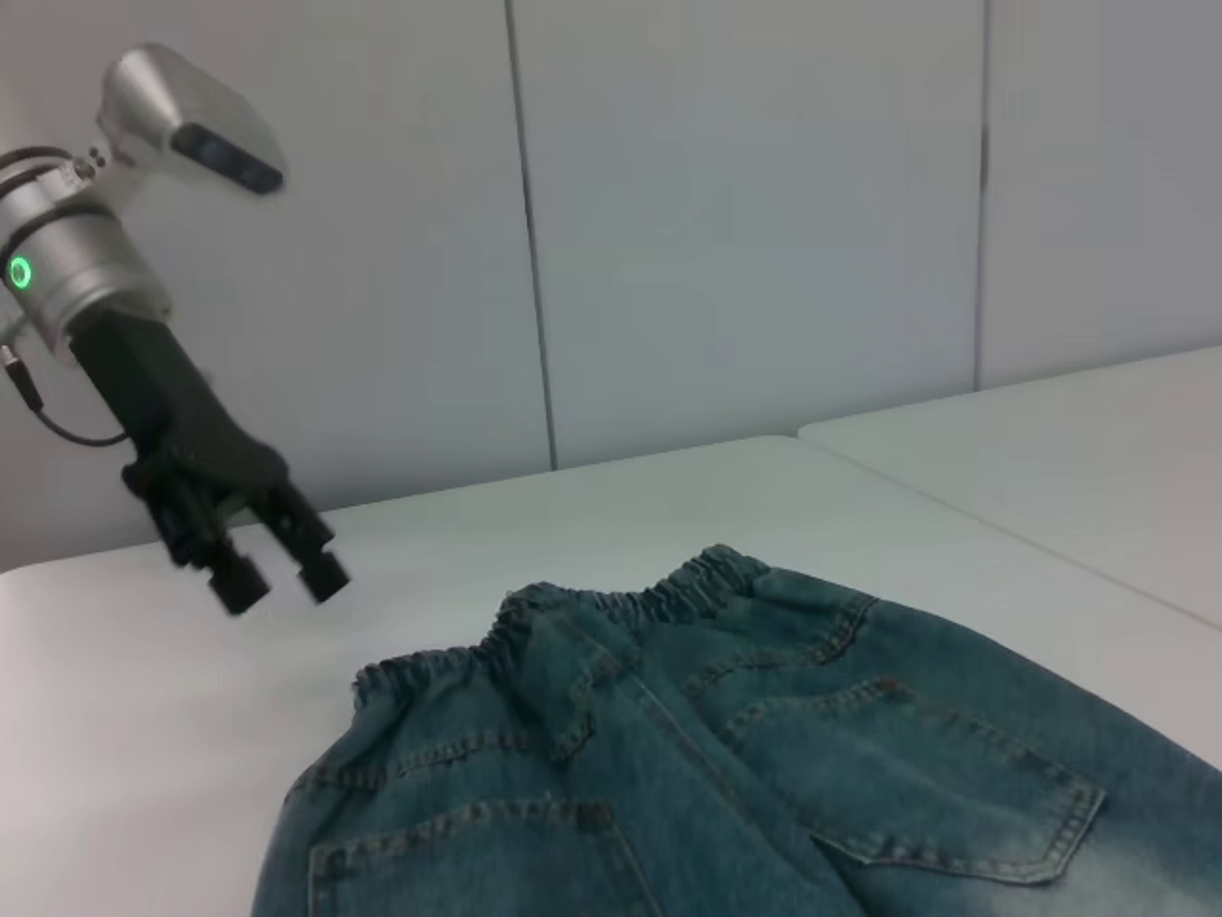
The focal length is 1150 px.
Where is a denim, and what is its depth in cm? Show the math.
Location: (745, 736)
Edges: (348, 732), (1154, 732)
Span in pixels = 1154 − 348 = 806 px
Real span ≈ 31.6 cm
Depth = focal length × real span / span in pixels = 1150 × 31.6 / 806 = 45.1 cm
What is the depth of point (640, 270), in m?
0.841
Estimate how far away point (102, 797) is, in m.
0.485
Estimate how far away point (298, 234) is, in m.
0.759
